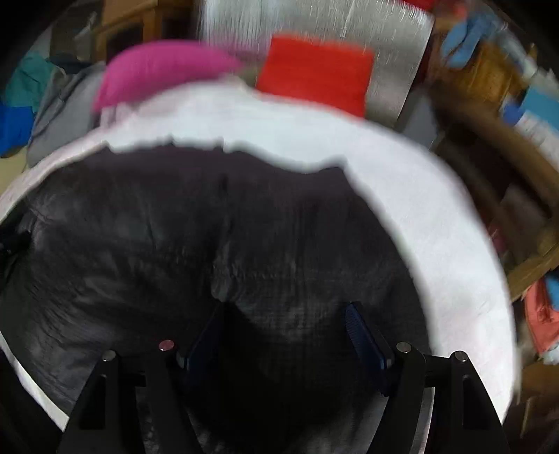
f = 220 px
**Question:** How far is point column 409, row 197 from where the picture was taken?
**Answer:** 337mm

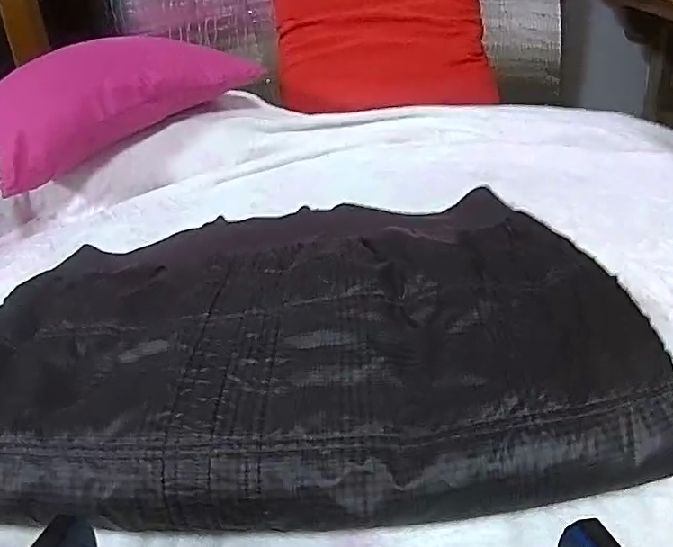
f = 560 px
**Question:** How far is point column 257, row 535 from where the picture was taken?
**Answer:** 293mm

